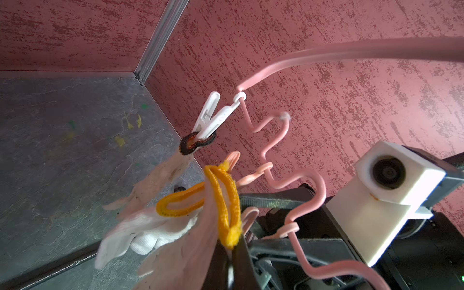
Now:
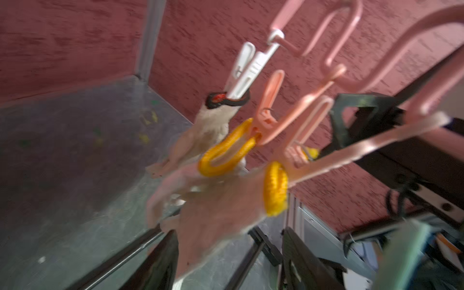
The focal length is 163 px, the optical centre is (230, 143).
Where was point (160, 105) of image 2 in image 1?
[149, 110]
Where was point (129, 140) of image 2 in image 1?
[104, 141]
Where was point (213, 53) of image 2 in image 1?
[212, 78]
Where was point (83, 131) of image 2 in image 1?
[57, 121]
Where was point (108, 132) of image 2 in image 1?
[83, 128]
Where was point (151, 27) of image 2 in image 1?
[160, 36]
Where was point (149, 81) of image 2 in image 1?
[147, 83]
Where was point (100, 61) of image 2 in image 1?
[99, 54]
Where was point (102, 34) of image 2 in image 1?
[106, 31]
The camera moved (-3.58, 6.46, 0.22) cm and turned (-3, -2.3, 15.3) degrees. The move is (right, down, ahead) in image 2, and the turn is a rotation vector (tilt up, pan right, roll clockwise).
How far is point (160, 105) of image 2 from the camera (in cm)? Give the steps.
In image 1: (149, 110)
Lens distortion: small
With the camera's turn undone = (149, 110) rotated by (3, 2.3, -15.3) degrees = (149, 123)
Disparity in y = 123 - 105 = 18 px
Pixels from centre = 123 - 143 = -20 px
Depth = (focal length · move down - pixels from centre · move ahead) / disparity = (163 · 6.46 - (-20) · 0.22) / 18 = (1052.98 - (-4.4)) / 18 = 1057.38 / 18 = 58.7 cm
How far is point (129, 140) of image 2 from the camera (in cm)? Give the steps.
In image 1: (104, 141)
Lens distortion: small
With the camera's turn undone = (104, 141) rotated by (3, 2.3, -15.3) degrees = (117, 164)
Disparity in y = 164 - 140 = 24 px
Pixels from centre = 164 - 143 = 21 px
Depth = (focal length · move down - pixels from centre · move ahead) / disparity = (163 · 6.46 - 21 · 0.22) / 24 = (1052.98 - 4.62) / 24 = 1048.36 / 24 = 43.7 cm
